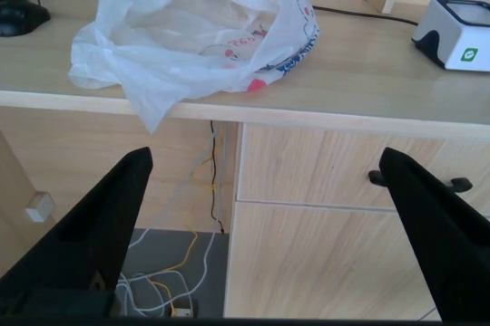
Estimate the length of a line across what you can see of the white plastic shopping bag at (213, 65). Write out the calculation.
Actual size ≈ 23.4 cm
Endpoints: (73, 65), (294, 65)
Size in pixels = 294 − 73 = 221 px
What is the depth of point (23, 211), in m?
1.04
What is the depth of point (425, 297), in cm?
61.2
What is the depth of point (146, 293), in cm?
108.7
